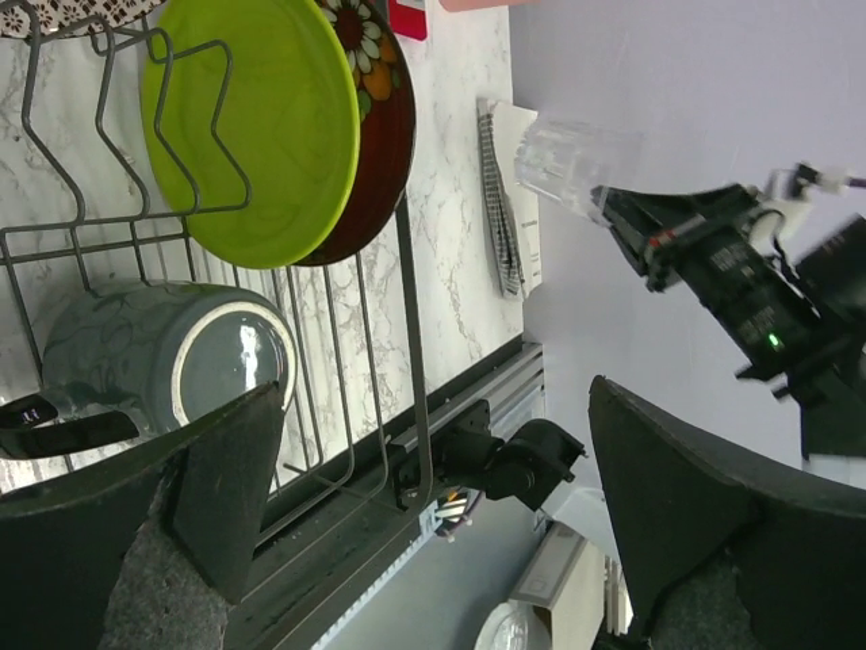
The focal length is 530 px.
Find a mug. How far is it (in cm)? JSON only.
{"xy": [157, 352], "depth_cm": 21.9}
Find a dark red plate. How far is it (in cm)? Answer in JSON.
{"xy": [376, 61], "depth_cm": 27.7}
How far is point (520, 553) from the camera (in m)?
0.841
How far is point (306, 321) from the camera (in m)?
0.430
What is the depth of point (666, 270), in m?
0.443
